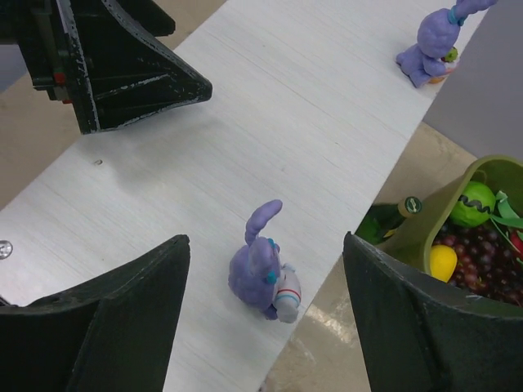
* **finger-to-green bottle at x=384, y=218 gap:** 36.8 cm
* **fingertip distance (the purple bunny at x=438, y=32):** 21.4 cm
